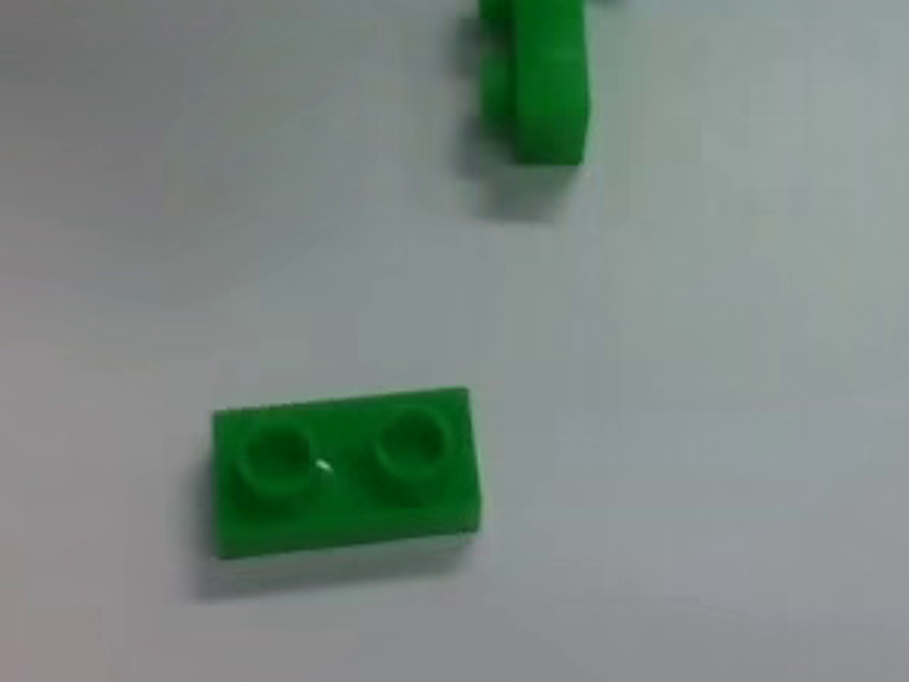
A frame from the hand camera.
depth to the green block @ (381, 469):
21.9 cm
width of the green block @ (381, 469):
1.6 cm
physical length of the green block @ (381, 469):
3.1 cm
